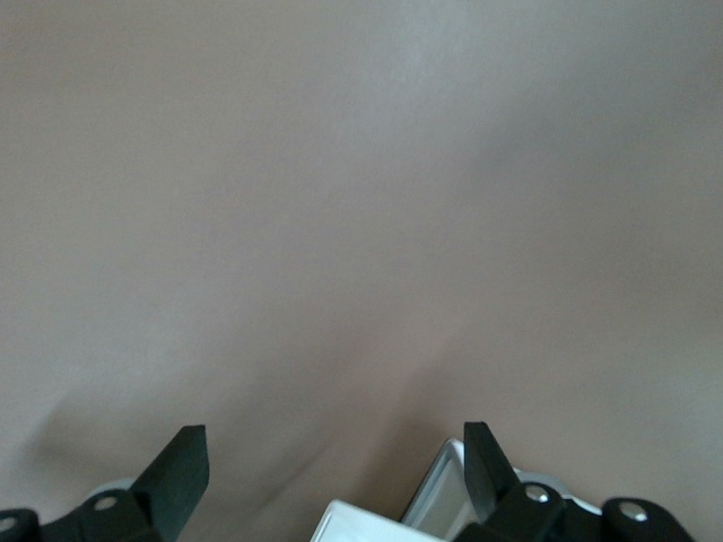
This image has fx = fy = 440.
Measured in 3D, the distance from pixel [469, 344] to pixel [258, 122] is 30.5 centimetres.
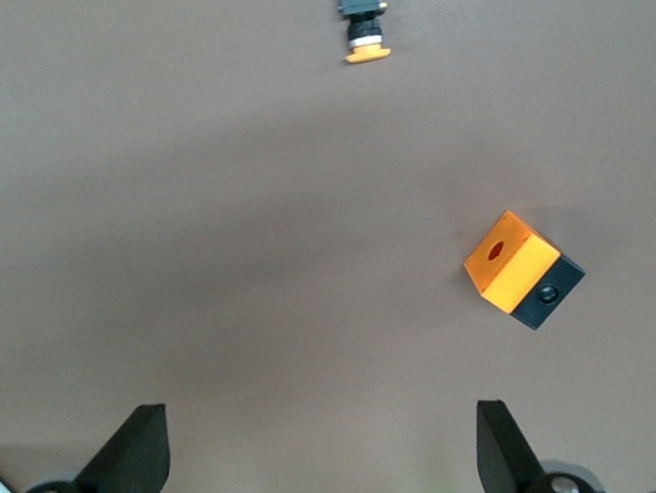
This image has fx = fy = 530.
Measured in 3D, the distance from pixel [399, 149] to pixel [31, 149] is 34.5 centimetres.
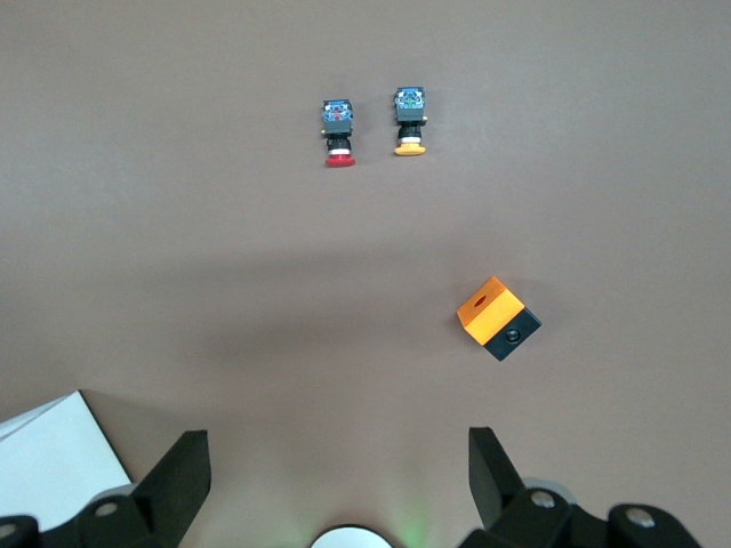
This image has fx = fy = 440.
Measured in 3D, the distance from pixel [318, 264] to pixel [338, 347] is 12.6 centimetres.
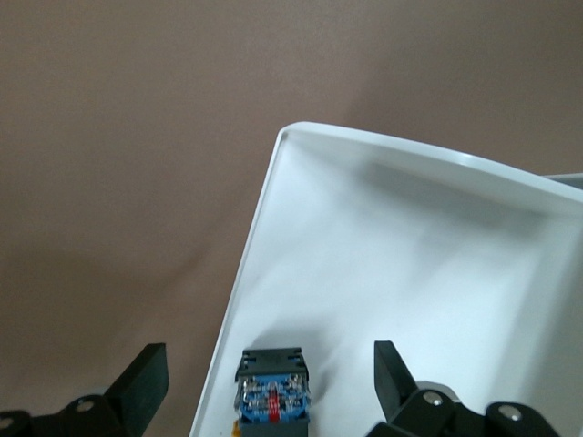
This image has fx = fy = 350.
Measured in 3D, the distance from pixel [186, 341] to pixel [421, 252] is 24.6 centimetres.
